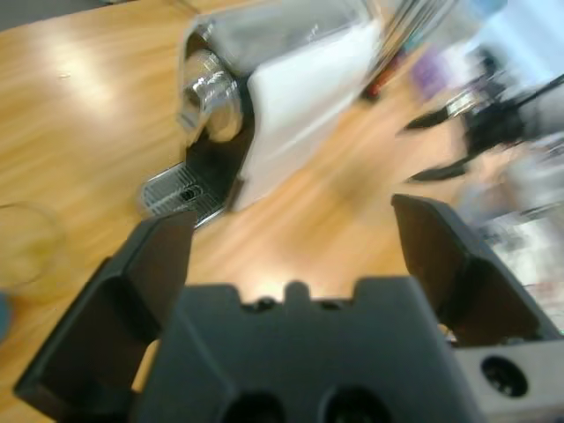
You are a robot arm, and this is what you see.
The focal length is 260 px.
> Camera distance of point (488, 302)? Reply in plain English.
From where the picture was taken, point (488, 302) is about 2.7 in away.
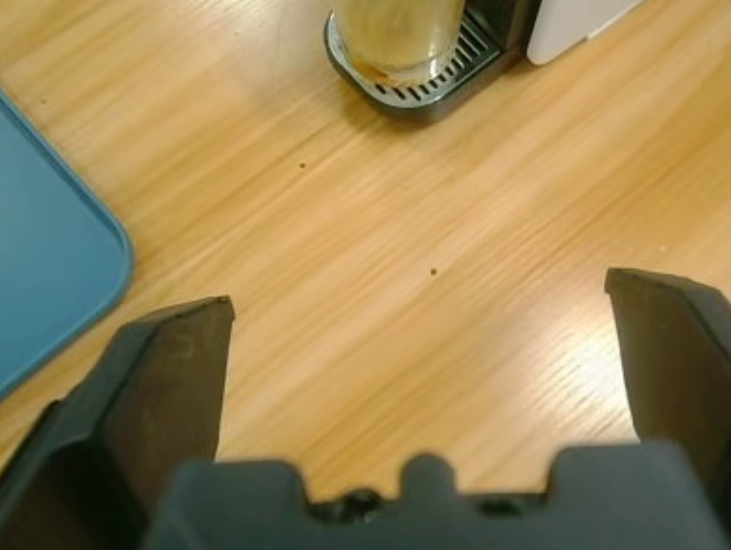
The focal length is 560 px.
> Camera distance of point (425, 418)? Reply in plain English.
From where the picture was taken, point (425, 418) is about 11.1 in away.
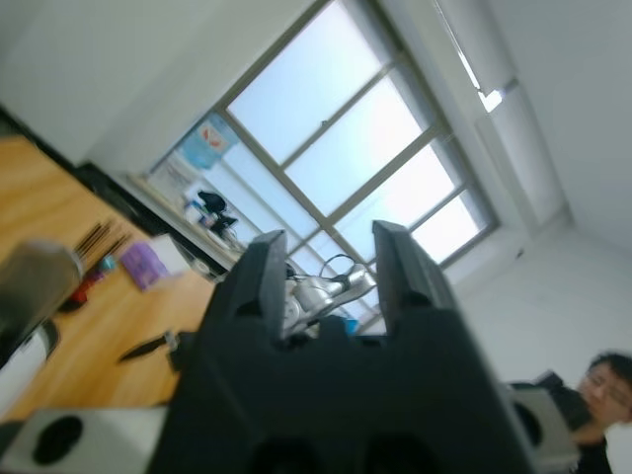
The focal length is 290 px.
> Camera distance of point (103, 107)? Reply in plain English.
From where the picture was taken, point (103, 107) is about 69.7 in away.
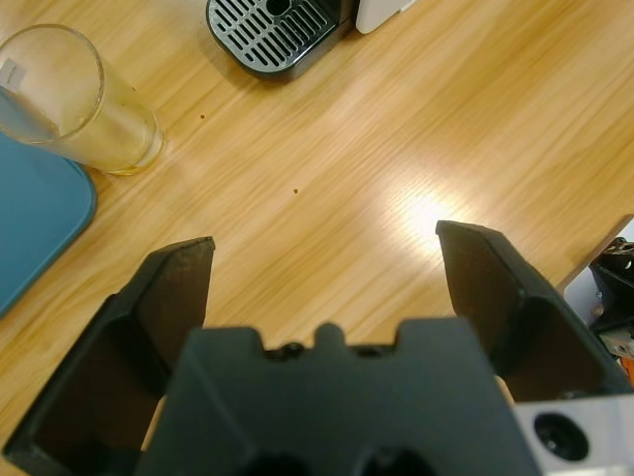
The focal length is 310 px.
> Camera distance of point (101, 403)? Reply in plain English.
From where the picture was taken, point (101, 403) is about 2.6 in away.
